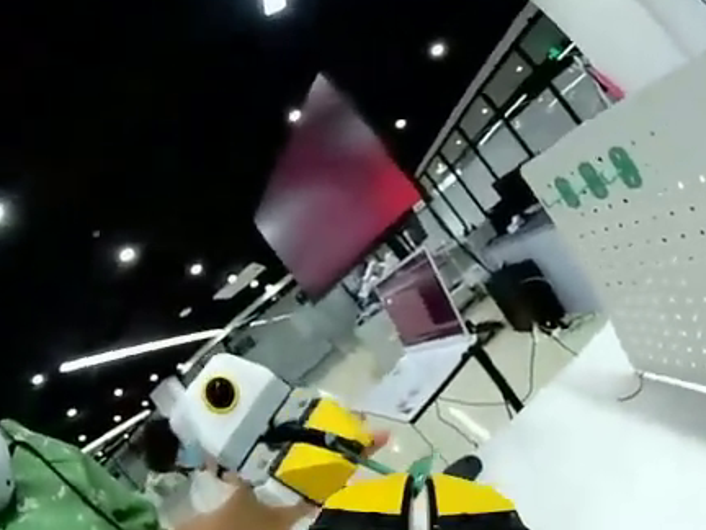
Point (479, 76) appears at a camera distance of 3.81 metres.
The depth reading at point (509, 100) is 3.76 metres.
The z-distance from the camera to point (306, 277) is 1.06 metres.
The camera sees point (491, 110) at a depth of 4.18 metres.
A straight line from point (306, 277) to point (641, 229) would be 0.91 metres long.
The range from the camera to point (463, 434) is 2.04 metres.
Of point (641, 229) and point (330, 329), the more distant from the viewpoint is point (330, 329).
